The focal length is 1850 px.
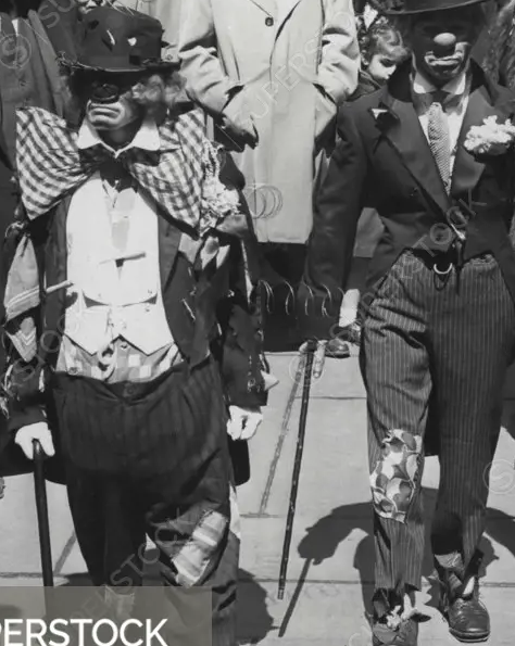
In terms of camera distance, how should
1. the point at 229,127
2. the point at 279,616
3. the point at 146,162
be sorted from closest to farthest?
the point at 146,162, the point at 279,616, the point at 229,127

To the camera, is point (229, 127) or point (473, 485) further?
point (229, 127)

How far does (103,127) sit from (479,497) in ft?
6.01

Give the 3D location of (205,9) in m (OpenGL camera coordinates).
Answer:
(-0.25, 1.54, -9.01)

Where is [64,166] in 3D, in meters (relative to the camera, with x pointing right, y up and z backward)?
(-0.56, 0.45, -5.34)

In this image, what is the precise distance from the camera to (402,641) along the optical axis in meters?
5.89

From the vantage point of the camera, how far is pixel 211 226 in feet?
17.6

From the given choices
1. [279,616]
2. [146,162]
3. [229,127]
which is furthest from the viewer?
[229,127]

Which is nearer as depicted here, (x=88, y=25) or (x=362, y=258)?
(x=88, y=25)

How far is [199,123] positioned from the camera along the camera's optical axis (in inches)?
216

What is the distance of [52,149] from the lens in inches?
210

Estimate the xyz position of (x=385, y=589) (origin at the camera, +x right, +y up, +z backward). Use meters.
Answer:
(0.41, -0.85, -5.93)

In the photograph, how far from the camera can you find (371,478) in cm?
601

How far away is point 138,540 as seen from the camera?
5.61 meters

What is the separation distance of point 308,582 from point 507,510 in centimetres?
103

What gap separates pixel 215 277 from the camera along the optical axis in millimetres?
5449

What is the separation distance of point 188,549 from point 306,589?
1.26 m

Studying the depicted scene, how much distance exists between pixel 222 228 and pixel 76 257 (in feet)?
1.42

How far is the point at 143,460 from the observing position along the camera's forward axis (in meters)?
5.39

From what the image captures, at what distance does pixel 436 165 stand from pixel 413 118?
0.55 ft

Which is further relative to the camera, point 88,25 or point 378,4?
point 378,4

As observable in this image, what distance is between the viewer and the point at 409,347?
594cm

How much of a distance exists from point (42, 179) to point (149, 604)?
1.38m
